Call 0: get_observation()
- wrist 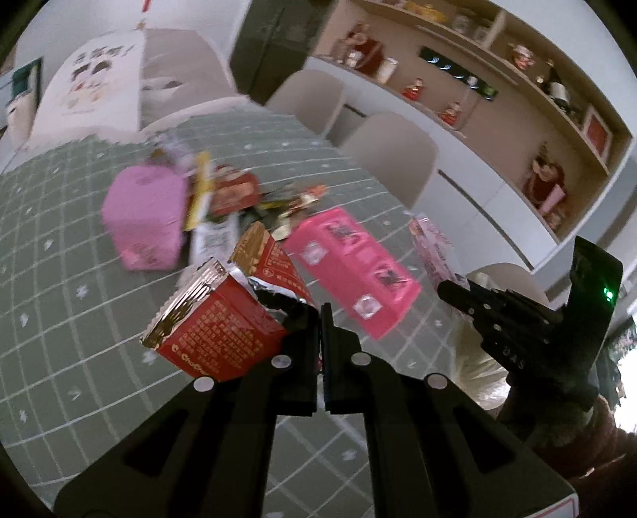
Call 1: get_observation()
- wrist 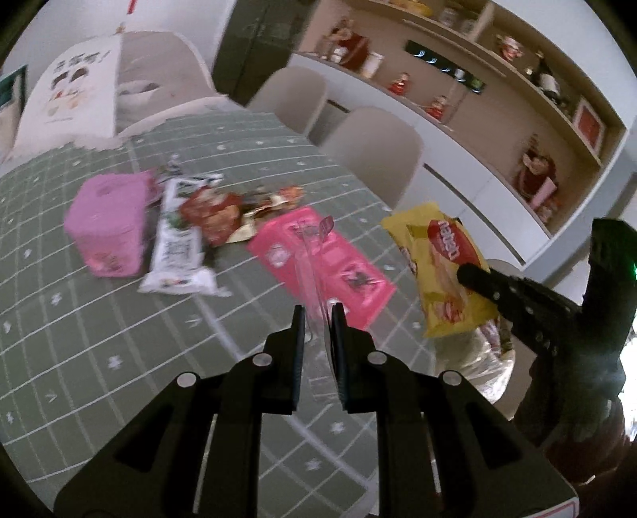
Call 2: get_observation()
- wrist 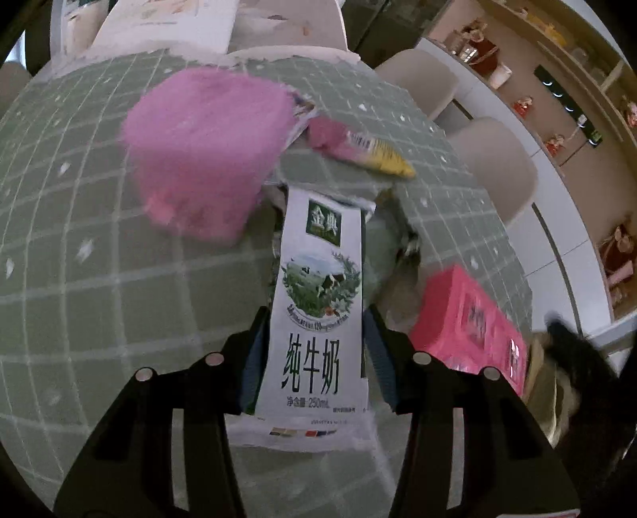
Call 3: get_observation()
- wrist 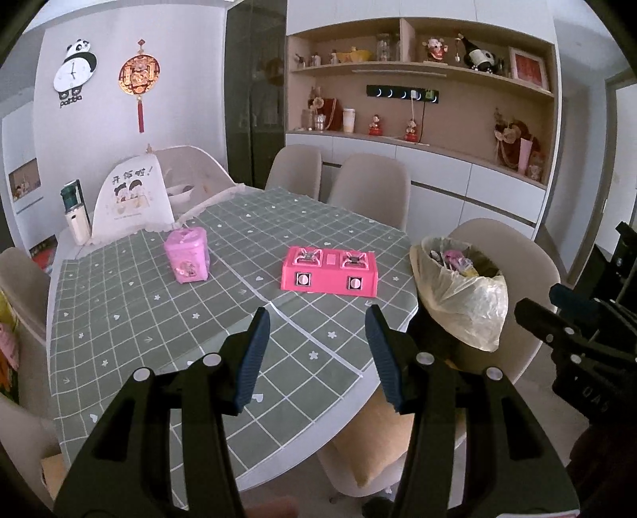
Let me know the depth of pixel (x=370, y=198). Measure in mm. Approximately 1163 millimeters.
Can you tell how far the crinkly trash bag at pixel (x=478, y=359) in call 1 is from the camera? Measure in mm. Roughly 280 millimeters from the viewpoint.
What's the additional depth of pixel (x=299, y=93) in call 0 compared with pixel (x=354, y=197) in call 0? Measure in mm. 540 millimeters, approximately.
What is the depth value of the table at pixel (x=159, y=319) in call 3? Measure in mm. About 358 millimeters from the camera.
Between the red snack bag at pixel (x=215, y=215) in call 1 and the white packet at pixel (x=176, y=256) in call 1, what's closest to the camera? The white packet is the nearer one.
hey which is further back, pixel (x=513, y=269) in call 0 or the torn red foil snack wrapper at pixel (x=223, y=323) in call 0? Pixel (x=513, y=269) in call 0 is further.
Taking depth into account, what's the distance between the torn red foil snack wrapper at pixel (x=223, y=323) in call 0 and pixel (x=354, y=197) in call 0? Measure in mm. Around 436 millimeters, point to point.
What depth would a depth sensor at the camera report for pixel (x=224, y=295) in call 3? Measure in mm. Around 427 millimeters.
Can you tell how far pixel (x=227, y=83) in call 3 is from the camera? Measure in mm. Pixel (x=227, y=83) in call 3 sits about 1731 millimeters away.
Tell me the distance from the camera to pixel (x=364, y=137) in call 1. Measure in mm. Close to 901 millimeters.
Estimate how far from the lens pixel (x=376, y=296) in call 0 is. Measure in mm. Its depth is about 282 millimeters.
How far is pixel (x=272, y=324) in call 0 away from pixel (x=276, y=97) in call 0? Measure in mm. I get 1295 millimeters.
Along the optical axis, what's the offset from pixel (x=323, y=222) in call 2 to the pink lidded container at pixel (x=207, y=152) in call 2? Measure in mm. Looks like -61 millimeters.
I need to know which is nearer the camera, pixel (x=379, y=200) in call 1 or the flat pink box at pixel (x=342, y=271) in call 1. It looks like the flat pink box at pixel (x=342, y=271) in call 1 is nearer.
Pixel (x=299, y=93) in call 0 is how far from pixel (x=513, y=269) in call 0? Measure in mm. Roughly 1151 millimeters.
